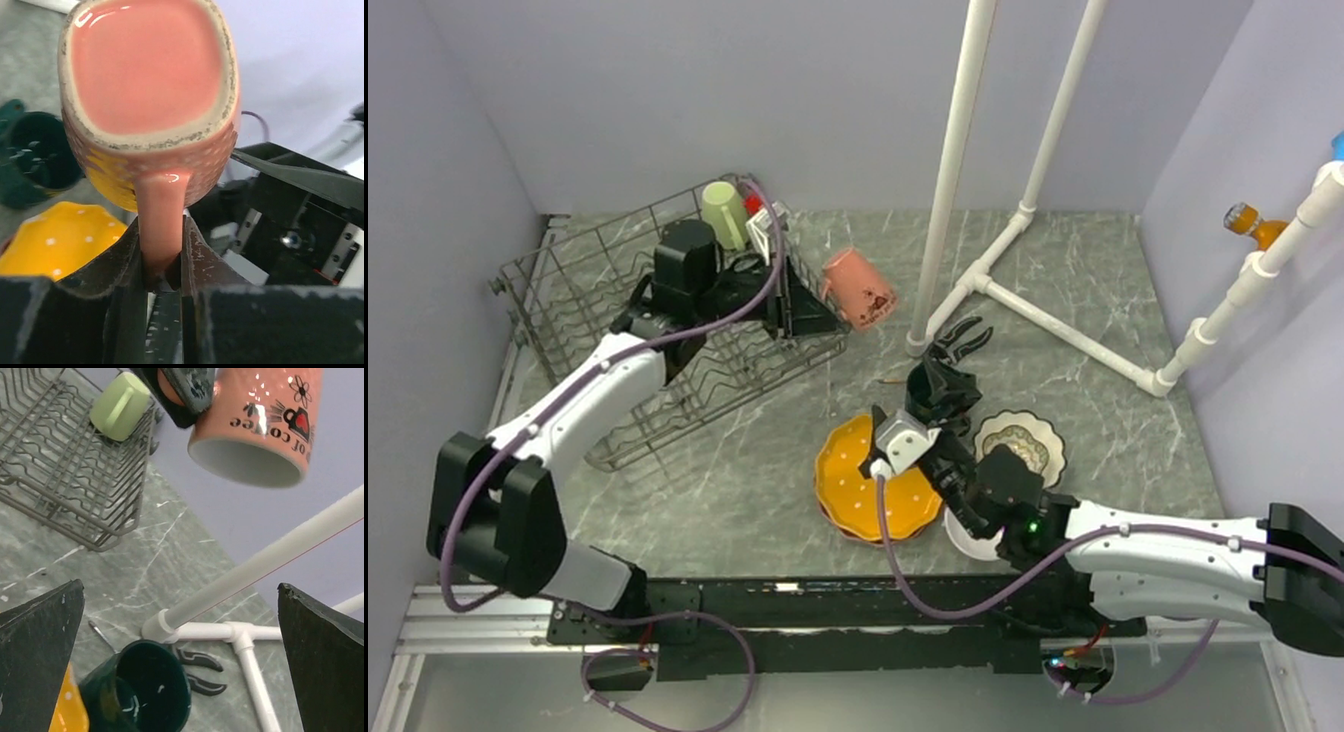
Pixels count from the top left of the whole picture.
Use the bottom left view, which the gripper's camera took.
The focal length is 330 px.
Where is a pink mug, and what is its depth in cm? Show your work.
Pixel: (261, 421)
Edge pixels: (202, 412), (313, 431)
Size in the image = √((313 − 202)² + (431 − 412)²) = 113 px
Actual size ≈ 5.9 cm
Depth = focal length × actual size / size in the image = 330 × 5.9 / 113 = 17.2 cm
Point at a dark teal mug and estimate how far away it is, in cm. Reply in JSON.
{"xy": [148, 686], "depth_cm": 34.7}
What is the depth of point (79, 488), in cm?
50.0
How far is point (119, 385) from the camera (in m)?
0.573
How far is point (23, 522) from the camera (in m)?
0.398
